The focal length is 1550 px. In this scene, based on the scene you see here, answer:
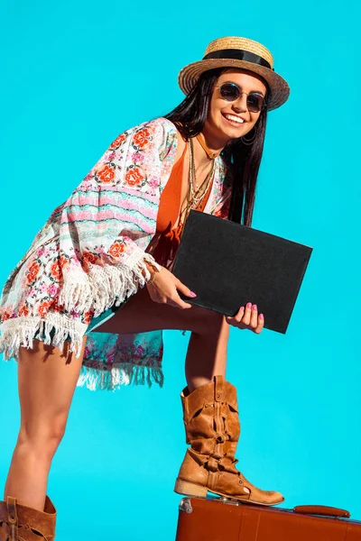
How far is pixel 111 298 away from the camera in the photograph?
406cm

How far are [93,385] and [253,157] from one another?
2.90 feet

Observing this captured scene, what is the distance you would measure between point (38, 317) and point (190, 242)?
49 centimetres

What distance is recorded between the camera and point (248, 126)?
4521 mm

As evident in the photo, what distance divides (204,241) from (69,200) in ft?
1.25

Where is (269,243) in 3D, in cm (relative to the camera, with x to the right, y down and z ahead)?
(24, -7, 423)

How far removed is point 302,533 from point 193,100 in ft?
4.65

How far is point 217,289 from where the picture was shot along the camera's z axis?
13.9 feet

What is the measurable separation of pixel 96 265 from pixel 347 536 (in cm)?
95

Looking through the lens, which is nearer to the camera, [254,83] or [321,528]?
[321,528]

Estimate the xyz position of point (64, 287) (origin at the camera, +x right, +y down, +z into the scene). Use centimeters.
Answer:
(-29, 4, 394)

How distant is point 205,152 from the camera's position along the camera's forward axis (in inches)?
181

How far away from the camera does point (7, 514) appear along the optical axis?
391cm

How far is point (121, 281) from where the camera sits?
3991 millimetres

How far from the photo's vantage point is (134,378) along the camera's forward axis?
4980 mm

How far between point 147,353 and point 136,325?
364 millimetres

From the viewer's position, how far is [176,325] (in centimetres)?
457

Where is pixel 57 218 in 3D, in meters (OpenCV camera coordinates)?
(-0.34, -0.14, 4.25)

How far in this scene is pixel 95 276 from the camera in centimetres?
401
